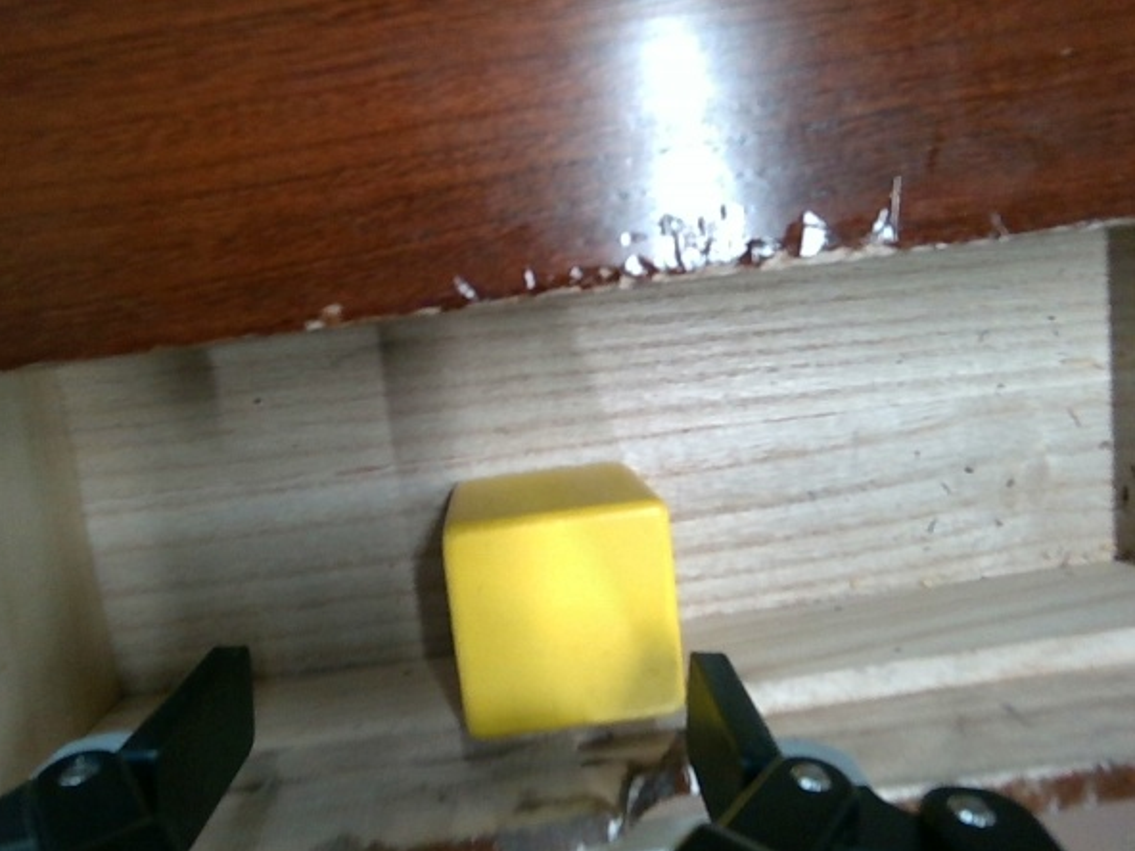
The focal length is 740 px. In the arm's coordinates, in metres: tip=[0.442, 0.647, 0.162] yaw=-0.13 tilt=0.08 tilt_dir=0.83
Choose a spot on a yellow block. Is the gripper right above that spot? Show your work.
Yellow block: pixel (564, 600)
Going straight down, the gripper lands at: (477, 669)
Error right in the picture ≈ 0.019 m
Error up in the picture ≈ 0.017 m
Picture right, in the arm's axes = (cos(yaw), sin(yaw)) = (cos(-0.13), sin(-0.13)) = (0.992, -0.130)
Picture up, in the arm's axes = (-sin(yaw), cos(yaw)) = (0.130, 0.992)
Move = error right × picture right + error up × picture up = 0.019 × (0.992, -0.130) + 0.017 × (0.130, 0.992) = (0.021, 0.014) m
Goal = tip + move = (0.442, 0.647) + (0.021, 0.014) = (0.463, 0.661) m
Length of the move = √(0.021² + 0.014²) = 0.025 m
Lined up (within 0.02 m)? 0.025 ≥ 0.02, so no
